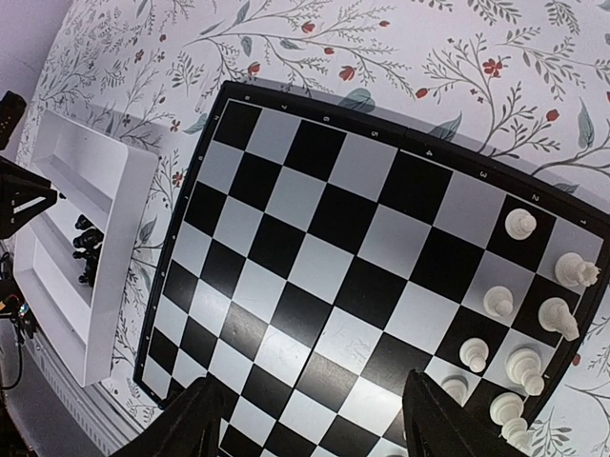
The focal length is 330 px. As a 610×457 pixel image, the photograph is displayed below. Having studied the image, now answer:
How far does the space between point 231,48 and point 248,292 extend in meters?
0.199

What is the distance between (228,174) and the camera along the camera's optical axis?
214mm

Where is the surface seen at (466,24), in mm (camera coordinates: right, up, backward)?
(106, 134, -169)

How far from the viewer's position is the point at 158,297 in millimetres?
239

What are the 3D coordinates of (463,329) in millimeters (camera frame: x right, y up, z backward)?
(83, -55, -153)

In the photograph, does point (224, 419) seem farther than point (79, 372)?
No

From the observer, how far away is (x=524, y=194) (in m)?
0.143

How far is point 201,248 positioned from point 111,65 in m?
0.291

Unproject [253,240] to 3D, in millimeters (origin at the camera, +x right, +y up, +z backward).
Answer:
(-34, -9, -204)

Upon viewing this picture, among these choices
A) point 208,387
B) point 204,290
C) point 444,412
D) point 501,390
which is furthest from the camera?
point 204,290

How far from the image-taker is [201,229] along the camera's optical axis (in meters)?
0.222

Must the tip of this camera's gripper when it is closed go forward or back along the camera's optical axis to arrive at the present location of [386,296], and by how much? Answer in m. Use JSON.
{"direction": "forward", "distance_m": 0.077}

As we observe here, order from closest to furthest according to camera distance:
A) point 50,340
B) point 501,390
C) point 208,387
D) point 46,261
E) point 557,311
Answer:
1. point 208,387
2. point 557,311
3. point 501,390
4. point 50,340
5. point 46,261

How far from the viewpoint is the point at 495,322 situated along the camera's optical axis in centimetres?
14.6

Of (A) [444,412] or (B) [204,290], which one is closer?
(A) [444,412]

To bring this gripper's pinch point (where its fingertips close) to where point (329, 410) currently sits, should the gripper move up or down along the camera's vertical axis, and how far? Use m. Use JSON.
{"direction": "down", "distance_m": 0.062}

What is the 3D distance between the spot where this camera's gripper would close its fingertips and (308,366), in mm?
99

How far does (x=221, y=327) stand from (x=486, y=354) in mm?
167

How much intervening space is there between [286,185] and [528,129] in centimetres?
15.2

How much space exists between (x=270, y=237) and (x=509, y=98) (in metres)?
0.172

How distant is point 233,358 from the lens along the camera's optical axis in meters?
0.208

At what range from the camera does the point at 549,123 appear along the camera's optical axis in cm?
14.9

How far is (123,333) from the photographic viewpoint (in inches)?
11.20

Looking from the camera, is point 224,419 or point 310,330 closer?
point 310,330

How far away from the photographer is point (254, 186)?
0.206m

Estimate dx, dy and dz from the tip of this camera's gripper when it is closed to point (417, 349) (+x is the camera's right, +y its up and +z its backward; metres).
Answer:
(0.059, -0.015, -0.068)

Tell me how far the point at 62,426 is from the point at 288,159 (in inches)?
22.56
